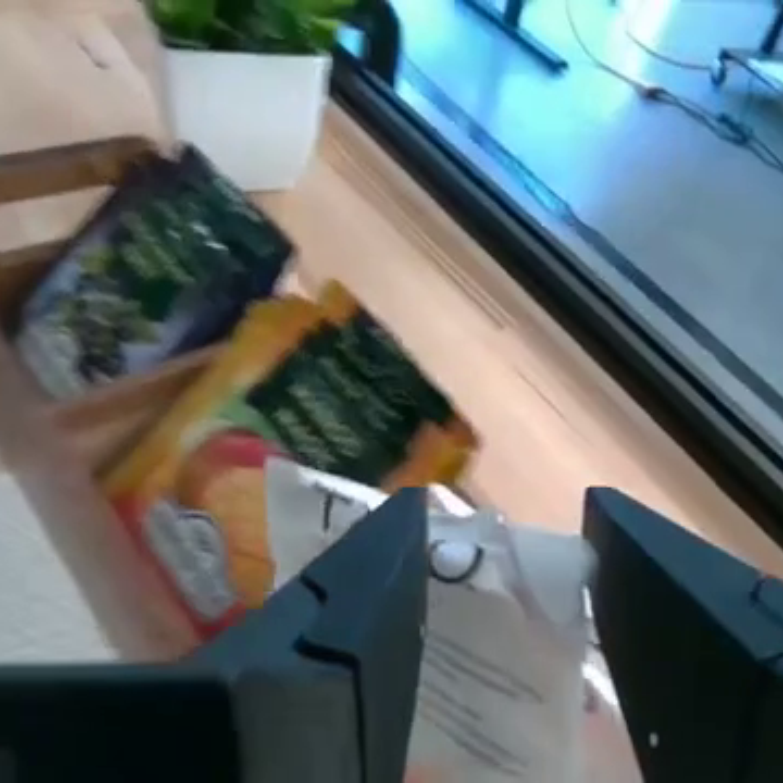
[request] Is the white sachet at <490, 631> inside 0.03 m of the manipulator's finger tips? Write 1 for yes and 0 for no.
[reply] 1
